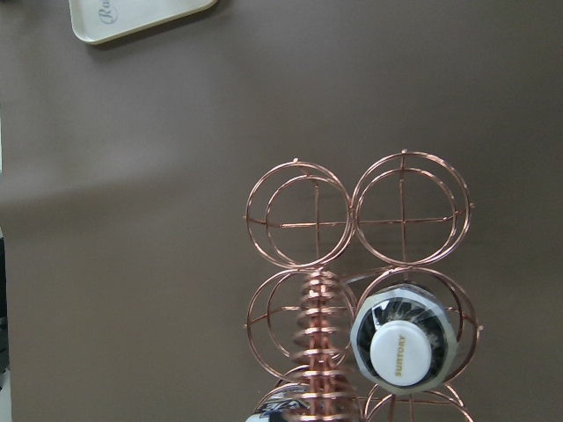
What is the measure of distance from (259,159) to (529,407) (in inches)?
15.52

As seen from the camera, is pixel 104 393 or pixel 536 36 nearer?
pixel 536 36

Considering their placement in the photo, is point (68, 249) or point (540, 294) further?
point (68, 249)

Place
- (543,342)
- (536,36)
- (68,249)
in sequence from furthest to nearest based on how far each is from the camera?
(68,249) > (536,36) > (543,342)

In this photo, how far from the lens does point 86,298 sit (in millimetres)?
530

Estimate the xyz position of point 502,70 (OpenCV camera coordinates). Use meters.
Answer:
(0.246, -0.159, 0.454)

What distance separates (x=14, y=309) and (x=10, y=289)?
0.088 ft

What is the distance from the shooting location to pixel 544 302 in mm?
420

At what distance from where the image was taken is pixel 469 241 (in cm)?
44.2

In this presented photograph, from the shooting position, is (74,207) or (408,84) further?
(74,207)

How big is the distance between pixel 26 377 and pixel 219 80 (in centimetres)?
46.4

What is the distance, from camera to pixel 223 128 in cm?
51.8

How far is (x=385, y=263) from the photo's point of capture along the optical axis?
1.485 ft

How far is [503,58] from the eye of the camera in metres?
0.46

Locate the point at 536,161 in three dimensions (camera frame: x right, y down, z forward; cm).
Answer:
(27.2, -5.6, 43.6)

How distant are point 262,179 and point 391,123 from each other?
0.535 ft

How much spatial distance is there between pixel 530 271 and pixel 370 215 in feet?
0.57

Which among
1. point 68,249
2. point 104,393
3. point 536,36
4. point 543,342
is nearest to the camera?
point 543,342

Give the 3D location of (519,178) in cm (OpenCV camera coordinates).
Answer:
(25.5, -3.8, 43.9)

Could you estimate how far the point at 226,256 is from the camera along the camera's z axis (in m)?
0.50

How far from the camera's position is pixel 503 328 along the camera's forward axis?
1.395 feet

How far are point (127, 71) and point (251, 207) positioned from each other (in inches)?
10.32

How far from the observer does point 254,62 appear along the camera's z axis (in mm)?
520
